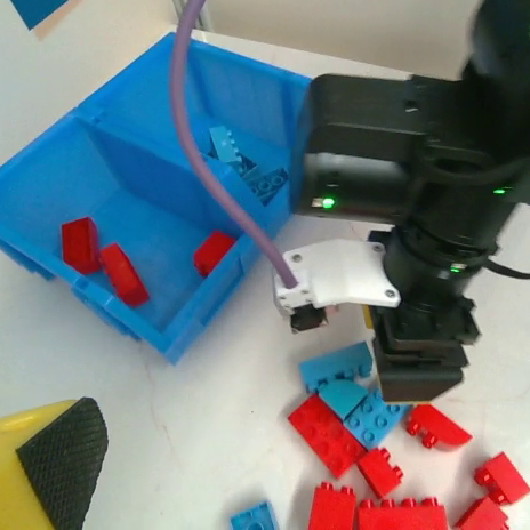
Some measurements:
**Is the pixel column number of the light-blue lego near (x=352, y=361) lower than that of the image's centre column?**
No

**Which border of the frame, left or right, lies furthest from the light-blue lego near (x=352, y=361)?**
Left

